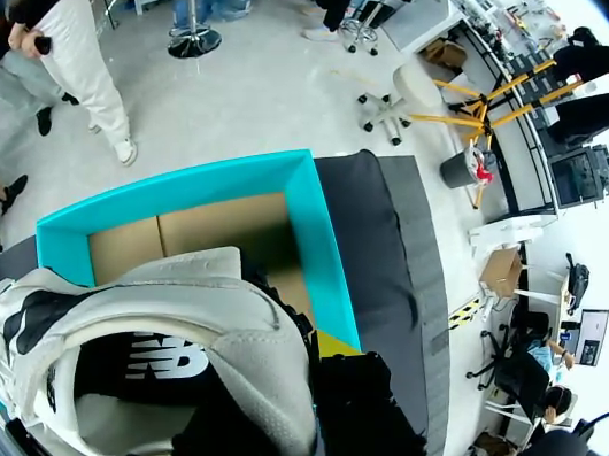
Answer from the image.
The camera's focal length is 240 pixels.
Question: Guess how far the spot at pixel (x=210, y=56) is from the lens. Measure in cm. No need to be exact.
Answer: 122 cm

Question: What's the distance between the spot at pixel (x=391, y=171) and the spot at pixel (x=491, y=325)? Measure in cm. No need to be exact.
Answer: 216 cm

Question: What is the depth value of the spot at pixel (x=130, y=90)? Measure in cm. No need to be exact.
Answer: 106 cm

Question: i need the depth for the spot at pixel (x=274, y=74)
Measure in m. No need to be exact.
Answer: 1.32 m

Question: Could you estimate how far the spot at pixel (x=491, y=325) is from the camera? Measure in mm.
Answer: 1600 mm

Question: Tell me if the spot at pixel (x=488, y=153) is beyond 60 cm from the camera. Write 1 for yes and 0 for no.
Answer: 1

